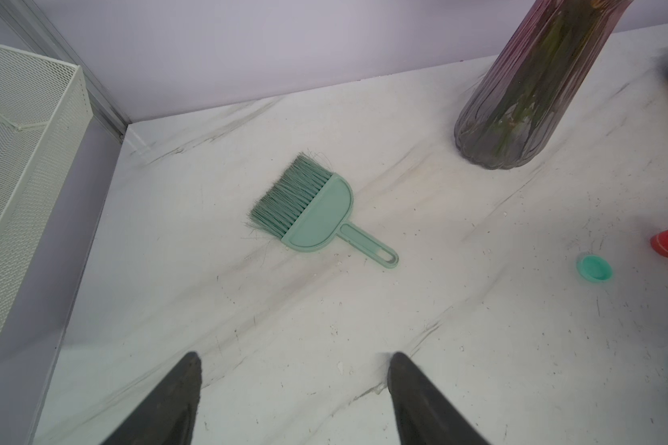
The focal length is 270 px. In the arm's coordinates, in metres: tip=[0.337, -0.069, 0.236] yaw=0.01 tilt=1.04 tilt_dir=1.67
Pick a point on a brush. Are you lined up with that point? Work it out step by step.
Brush: at (311, 211)
Where the gripper would land if lowered straight down: (332, 386)
Offset right in the image: about -0.014 m
Offset up in the image: about 0.190 m
Image right, in the arm's axes = (cos(yaw), sin(yaw)) = (cos(0.01), sin(0.01)) = (1.000, 0.010)
Image up, in the arm's axes = (-sin(yaw), cos(yaw)) = (-0.010, 1.000)
Move = offset right * image right + offset up * image up = -0.014 * (1.000, 0.010) + 0.190 * (-0.010, 1.000) = (-0.016, 0.190) m
Goal = tip + move = (0.337, -0.069) + (-0.016, 0.190) = (0.321, 0.121) m
Length of the move = sqrt((-0.016)^2 + 0.190^2) = 0.191 m
Lined up (within 0.02 m)? 0.191 >= 0.02, so no
